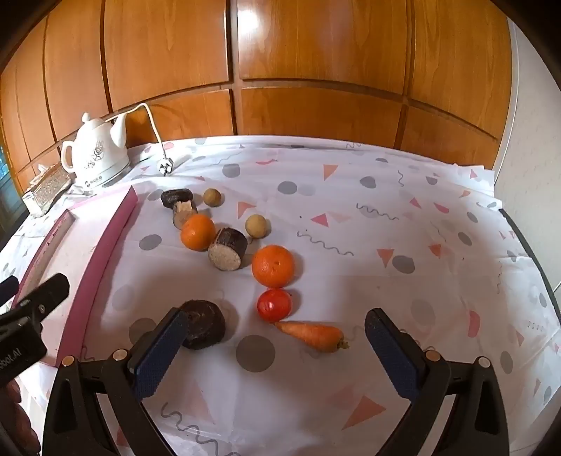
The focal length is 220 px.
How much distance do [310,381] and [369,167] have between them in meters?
0.333

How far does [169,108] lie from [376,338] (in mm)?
578

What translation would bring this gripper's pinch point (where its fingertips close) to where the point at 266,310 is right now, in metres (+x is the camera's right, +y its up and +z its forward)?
(-0.008, -0.014, 0.031)

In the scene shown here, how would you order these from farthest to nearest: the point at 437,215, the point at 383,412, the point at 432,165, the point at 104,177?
the point at 432,165
the point at 104,177
the point at 437,215
the point at 383,412

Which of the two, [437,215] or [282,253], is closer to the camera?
[282,253]

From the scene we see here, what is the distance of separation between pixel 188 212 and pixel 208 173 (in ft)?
0.444

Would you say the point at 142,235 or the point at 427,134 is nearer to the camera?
the point at 142,235

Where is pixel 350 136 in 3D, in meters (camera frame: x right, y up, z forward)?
(0.170, 0.247, 0.427)

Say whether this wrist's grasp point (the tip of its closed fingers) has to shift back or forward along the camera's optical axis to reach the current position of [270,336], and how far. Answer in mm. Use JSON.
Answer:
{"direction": "forward", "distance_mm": 33}

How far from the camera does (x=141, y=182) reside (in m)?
0.328

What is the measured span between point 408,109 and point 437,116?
8.8 cm

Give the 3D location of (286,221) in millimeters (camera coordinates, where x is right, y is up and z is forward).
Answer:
(14, 30, 271)

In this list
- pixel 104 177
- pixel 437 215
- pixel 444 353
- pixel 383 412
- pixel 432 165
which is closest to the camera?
pixel 383 412

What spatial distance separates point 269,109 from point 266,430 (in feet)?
1.699

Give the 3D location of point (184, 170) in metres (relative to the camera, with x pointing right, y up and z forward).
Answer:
(-0.168, 0.138, 0.360)

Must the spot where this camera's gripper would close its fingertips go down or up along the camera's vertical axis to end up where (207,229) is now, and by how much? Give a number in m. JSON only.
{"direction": "up", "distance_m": 0.053}

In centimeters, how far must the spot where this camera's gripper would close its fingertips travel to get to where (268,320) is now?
4.3

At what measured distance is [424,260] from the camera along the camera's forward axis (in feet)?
0.713

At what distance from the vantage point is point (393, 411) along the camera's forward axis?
0.351ft

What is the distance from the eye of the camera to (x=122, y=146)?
0.374 metres

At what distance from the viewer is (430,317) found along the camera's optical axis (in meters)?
0.164

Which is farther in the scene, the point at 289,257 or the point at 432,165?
the point at 432,165

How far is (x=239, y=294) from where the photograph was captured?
19.2cm

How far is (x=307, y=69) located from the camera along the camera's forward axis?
0.333m

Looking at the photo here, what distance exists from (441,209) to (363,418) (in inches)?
13.83

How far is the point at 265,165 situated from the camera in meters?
0.334

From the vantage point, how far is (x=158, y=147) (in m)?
0.433
